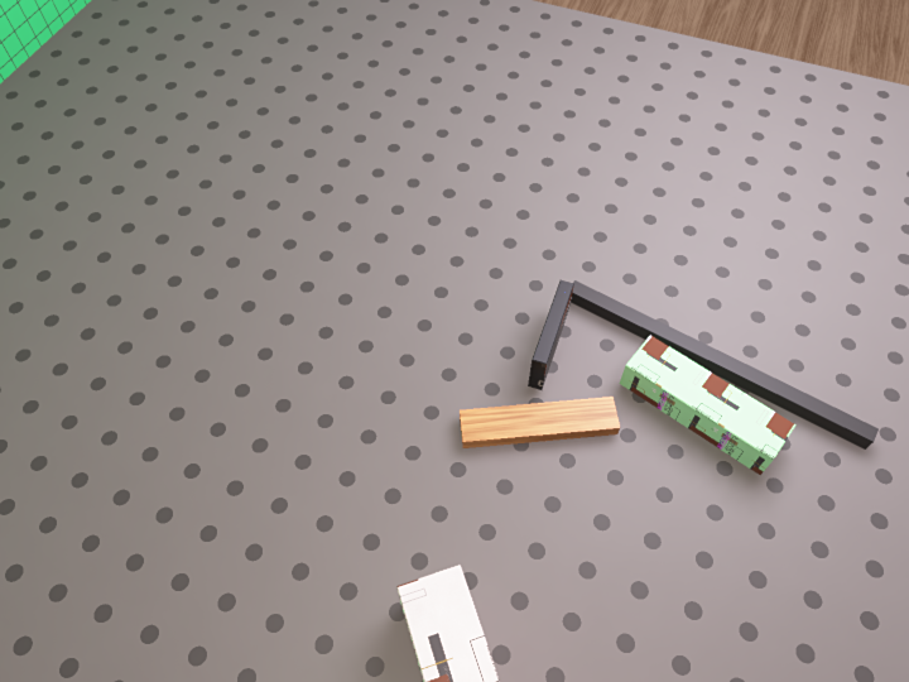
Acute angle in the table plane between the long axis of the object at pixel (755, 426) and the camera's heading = 50 deg
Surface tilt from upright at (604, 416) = 90 deg
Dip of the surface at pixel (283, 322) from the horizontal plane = 0 deg
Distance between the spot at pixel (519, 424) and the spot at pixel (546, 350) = 3 in
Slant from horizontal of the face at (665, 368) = 0 deg
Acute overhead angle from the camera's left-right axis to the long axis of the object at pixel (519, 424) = 6 deg
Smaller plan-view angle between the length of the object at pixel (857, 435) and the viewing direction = 56 deg
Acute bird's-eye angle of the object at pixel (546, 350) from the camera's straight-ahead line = 20 deg
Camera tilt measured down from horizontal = 57 deg
